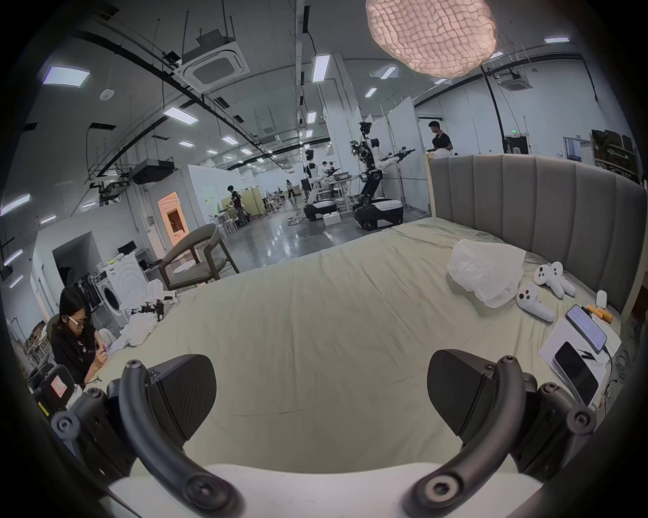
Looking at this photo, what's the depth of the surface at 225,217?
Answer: 631 centimeters
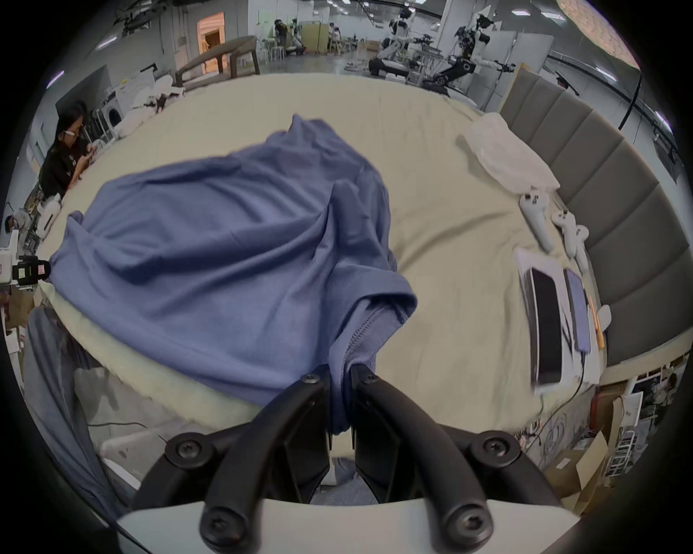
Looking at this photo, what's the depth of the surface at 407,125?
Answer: 36 centimeters
